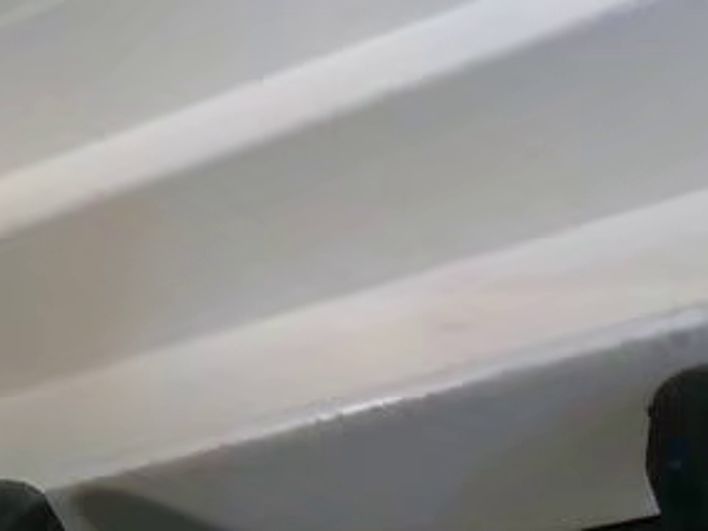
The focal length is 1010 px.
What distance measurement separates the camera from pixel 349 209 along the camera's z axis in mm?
129

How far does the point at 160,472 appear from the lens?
10.6 cm

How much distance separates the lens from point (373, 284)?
0.446ft

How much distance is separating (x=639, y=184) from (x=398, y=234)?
3.0 centimetres

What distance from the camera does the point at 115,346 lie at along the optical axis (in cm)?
14.1

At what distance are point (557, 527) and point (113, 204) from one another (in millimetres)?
69

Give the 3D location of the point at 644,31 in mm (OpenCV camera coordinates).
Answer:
(31, -25, 115)

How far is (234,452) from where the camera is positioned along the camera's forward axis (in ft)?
0.343

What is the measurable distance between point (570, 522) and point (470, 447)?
0.018m

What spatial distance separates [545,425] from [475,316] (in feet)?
0.090

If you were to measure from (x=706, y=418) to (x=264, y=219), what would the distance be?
0.061 meters

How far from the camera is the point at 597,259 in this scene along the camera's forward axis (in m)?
0.128

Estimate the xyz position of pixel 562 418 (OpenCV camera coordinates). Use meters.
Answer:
(0.021, 0.016, 0.103)

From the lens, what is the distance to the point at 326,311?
0.137 metres

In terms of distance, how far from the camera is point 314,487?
4.28 inches

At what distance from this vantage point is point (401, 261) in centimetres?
13.4

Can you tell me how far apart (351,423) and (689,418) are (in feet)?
0.105

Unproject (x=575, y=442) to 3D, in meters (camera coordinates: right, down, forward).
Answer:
(0.023, 0.018, 0.105)
